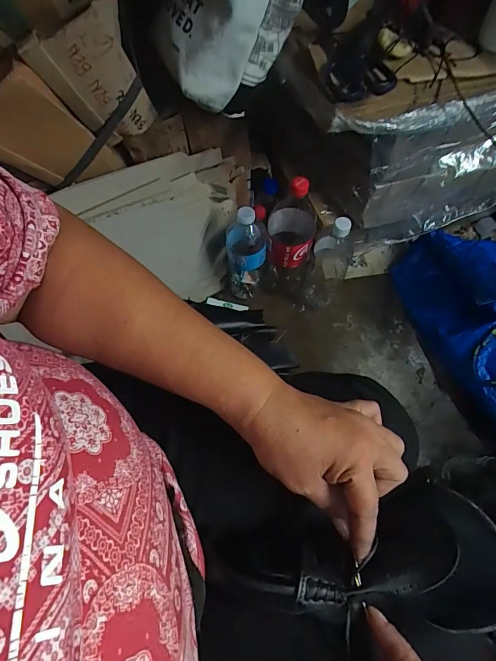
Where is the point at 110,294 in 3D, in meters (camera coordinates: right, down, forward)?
(-0.093, -0.024, 0.251)

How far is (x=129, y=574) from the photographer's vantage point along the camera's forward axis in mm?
177

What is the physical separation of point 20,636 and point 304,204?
0.722 meters

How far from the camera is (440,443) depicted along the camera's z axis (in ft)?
2.477

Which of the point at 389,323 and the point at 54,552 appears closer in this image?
the point at 54,552

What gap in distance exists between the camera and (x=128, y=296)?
0.255 m

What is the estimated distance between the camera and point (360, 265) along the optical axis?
0.937 m

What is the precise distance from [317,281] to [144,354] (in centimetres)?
69.6

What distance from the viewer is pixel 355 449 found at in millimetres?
244

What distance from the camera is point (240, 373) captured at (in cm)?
25.6

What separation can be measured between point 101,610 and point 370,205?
67.3 centimetres

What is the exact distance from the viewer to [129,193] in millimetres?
657

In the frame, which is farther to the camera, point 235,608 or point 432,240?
point 432,240

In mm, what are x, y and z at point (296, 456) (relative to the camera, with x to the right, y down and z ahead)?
(32, 83, 246)

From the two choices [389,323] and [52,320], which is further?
[389,323]

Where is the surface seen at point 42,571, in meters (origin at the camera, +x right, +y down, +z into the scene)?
(-0.069, 0.081, 0.125)

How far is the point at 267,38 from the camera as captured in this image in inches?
20.32

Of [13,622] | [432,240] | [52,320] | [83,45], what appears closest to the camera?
[13,622]

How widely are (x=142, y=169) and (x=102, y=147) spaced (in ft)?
0.248

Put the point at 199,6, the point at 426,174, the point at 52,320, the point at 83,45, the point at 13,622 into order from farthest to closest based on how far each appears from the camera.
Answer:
1. the point at 426,174
2. the point at 199,6
3. the point at 83,45
4. the point at 52,320
5. the point at 13,622

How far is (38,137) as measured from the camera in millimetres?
537

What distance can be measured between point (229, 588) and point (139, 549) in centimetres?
11.4

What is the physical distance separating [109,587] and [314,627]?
160mm
